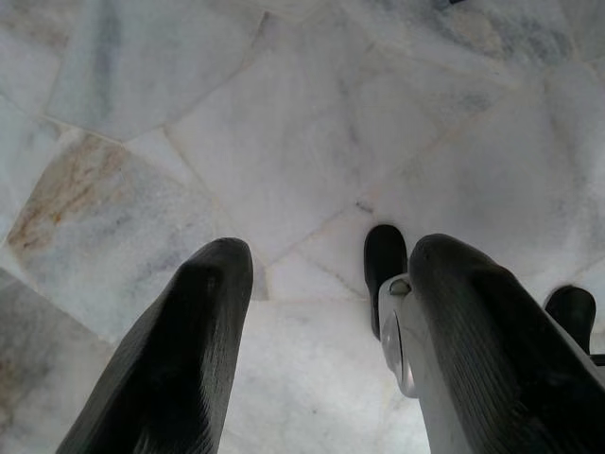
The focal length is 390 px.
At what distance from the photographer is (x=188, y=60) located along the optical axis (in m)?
0.702

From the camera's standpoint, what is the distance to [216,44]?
697 millimetres

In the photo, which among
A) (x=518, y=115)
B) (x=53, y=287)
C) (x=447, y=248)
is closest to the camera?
(x=447, y=248)

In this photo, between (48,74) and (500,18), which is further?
(48,74)

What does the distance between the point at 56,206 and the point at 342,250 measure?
547 mm

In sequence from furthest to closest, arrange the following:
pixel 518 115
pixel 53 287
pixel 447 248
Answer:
pixel 53 287, pixel 518 115, pixel 447 248

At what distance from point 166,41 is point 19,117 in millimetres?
325

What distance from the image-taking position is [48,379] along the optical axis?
721 mm

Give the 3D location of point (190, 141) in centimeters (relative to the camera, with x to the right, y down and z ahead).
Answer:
(-21.1, -15.4, 69.9)

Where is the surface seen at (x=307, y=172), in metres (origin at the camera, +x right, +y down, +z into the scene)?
(0.003, -0.094, 0.679)

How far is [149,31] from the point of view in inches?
27.99

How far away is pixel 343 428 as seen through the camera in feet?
2.193

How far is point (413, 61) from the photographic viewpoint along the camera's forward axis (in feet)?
2.184

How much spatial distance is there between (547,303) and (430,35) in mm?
498

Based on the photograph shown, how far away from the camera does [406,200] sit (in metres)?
0.663

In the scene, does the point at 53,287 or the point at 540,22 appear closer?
the point at 540,22

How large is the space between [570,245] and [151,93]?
78.2 cm

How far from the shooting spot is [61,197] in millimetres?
723

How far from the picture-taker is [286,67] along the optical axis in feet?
2.245

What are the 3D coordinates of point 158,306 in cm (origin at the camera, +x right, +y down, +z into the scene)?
(-2.5, 1.4, 6.6)

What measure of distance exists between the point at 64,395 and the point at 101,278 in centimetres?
23.4

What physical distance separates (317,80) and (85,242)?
0.523m

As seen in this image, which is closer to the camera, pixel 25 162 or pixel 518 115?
pixel 518 115
